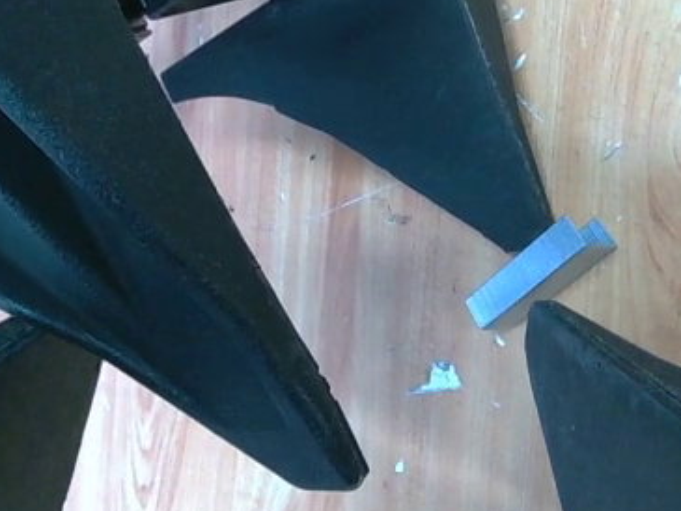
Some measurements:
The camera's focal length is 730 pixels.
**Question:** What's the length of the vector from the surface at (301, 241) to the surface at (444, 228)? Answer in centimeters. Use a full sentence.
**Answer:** The direct distance between the surface at (301, 241) and the surface at (444, 228) works out to 5.6 centimeters.

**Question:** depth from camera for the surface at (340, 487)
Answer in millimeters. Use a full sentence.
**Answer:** Along the camera's viewing axis, the surface at (340, 487) is 100 millimeters out.

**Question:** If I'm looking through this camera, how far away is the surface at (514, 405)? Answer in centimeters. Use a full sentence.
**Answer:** The range from the camera to the surface at (514, 405) is 17.0 centimeters.

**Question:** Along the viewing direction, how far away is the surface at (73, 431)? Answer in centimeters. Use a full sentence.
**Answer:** The z-distance from the camera to the surface at (73, 431) is 13.1 centimeters.

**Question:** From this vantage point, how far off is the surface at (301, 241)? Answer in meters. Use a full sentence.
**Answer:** The distance between the lens and the surface at (301, 241) is 0.225 meters.

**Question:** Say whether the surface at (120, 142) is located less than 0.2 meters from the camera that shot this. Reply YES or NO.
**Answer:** YES

